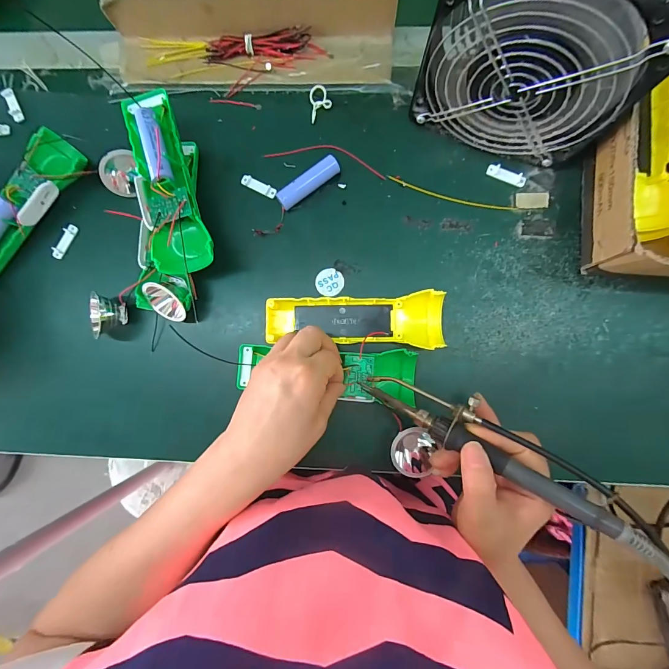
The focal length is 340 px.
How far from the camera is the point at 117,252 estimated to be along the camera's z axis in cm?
37.0

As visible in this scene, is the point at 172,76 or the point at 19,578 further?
the point at 19,578

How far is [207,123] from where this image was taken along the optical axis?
13.85 inches

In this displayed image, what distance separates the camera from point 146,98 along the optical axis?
30.3cm

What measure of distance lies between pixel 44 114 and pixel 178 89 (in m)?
0.151

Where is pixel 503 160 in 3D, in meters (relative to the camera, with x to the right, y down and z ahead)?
(0.163, -0.169, 0.335)

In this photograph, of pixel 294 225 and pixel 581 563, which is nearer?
pixel 294 225

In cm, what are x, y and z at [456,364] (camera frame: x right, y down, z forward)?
(11.6, 2.9, 33.2)

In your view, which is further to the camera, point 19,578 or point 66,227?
point 19,578

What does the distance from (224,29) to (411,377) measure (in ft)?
1.281

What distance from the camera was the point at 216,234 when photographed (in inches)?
13.44

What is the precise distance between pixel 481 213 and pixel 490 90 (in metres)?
0.102

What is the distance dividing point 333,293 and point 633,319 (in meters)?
0.282

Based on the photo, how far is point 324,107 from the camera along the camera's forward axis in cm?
34.4

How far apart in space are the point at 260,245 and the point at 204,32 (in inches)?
8.77

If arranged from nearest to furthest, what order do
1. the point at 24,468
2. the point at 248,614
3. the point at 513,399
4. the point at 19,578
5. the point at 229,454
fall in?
the point at 248,614 → the point at 229,454 → the point at 513,399 → the point at 19,578 → the point at 24,468

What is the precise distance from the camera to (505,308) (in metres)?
0.332

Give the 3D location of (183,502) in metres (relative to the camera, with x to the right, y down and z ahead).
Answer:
(-0.102, 0.113, 0.230)

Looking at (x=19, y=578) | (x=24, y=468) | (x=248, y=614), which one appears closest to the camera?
(x=248, y=614)

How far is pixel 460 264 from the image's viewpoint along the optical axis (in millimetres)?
335

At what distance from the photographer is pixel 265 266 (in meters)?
0.345

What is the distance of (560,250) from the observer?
1.094 feet

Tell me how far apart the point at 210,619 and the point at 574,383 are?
34.0cm
